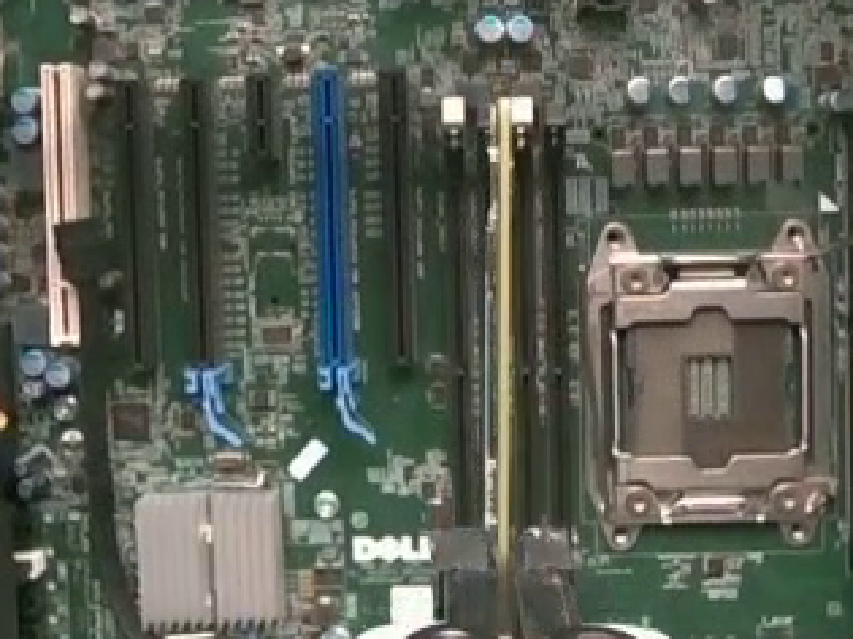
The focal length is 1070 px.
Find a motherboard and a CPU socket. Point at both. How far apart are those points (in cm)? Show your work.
Motherboard: pixel (402, 291), depth ≈ 33.0 cm
CPU socket: pixel (708, 345), depth ≈ 33.0 cm
Difference across the image ≈ 9.6 cm
Depth difference = 33.0 - 33.0 = 0.0 cm
Distance = sqrt(difference across the image^2 + depth difference^2) = sqrt(9.6^2 + 0.0^2) = 9.6 cm
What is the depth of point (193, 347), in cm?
33.4
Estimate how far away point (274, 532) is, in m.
0.331
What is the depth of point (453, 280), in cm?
33.3
